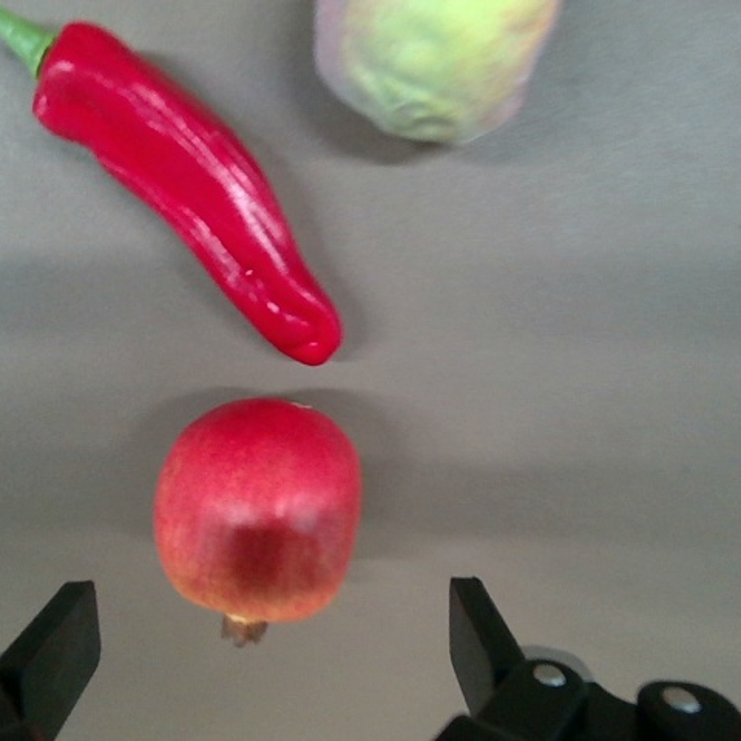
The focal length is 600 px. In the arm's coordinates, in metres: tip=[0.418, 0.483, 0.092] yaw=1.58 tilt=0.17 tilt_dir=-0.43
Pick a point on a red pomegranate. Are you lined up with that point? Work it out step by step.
Red pomegranate: pixel (258, 510)
Spot straight below the gripper: (286, 530)
Offset right in the picture ≈ -0.009 m
Offset up in the picture ≈ 0.006 m
Picture right, in the arm's axes = (cos(yaw), sin(yaw)) = (cos(1.58), sin(1.58)) = (-0.009, 1.000)
Picture up, in the arm's axes = (-sin(yaw), cos(yaw)) = (-1.000, -0.009)
Move = offset right · picture right + offset up · picture up = -0.009 · (-0.009, 1.000) + 0.006 · (-1.000, -0.009) = (-0.006, -0.009) m
Goal = tip + move = (0.418, 0.483) + (-0.006, -0.009) = (0.412, 0.474) m
Length of the move = √((-0.006)² + (-0.009)²) = 0.011 m
Lined up (within 0.02 m)? 0.011 < 0.02, so yes
